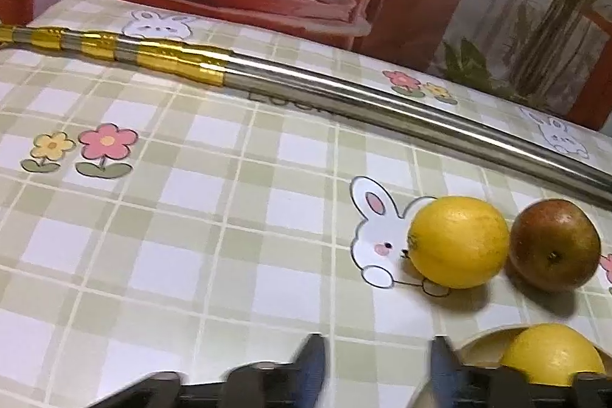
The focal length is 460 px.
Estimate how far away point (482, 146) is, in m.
0.387
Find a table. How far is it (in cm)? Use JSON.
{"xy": [140, 217], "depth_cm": 23.6}
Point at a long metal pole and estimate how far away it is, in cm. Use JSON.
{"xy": [384, 113], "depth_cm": 36.5}
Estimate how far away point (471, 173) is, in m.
0.383
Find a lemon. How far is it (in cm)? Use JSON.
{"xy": [458, 241], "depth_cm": 24.8}
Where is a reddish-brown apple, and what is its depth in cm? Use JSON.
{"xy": [554, 245], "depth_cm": 28.0}
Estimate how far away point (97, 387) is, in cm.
16.7
